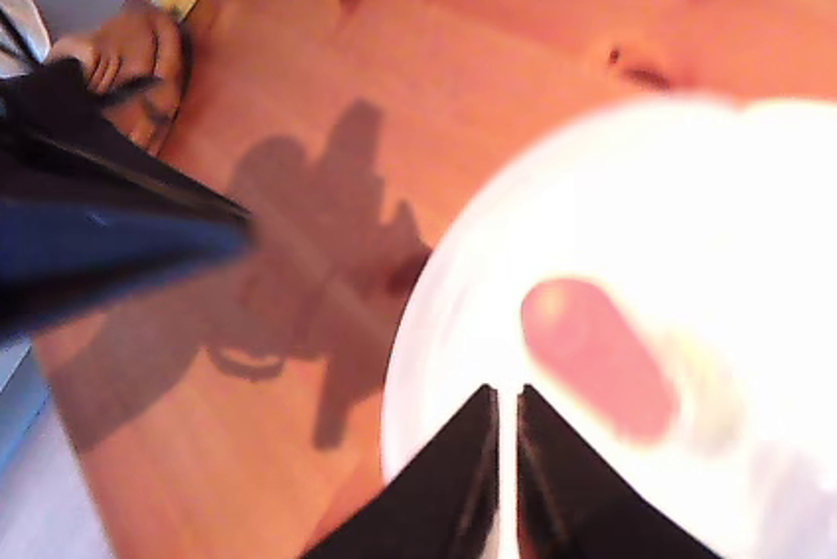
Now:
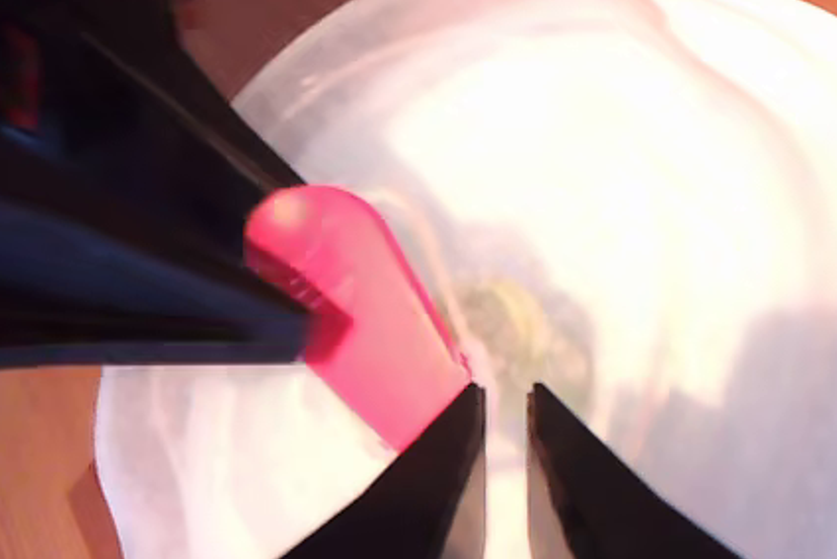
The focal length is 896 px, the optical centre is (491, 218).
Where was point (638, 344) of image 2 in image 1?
[776, 377]
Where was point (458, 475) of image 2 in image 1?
on the gripper
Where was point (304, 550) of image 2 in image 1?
on the gripper
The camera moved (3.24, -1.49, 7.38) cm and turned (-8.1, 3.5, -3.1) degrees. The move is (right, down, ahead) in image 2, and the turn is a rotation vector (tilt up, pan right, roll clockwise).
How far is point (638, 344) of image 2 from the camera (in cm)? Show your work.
Match in image 1: (776, 377)
Lens distortion: small
Corrected for the turn = (776, 377) rotated by (8.1, -3.5, 3.1) degrees = (707, 260)
Disparity in y = 260 - 344 = -84 px
Pixels from centre = 260 - 218 = 42 px
Depth = (focal length × move down - pixels from centre × move ahead) / disparity = (896 × (-1.49) - 42 × 7.38) / (-84) = (-1335.04 - 309.96) / (-84) = -1645 / (-84) = 19.6 cm
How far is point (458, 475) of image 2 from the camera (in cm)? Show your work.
Match in image 1: it moves with the camera, so can't triangulate
Estimated depth ≈ 10.0 cm
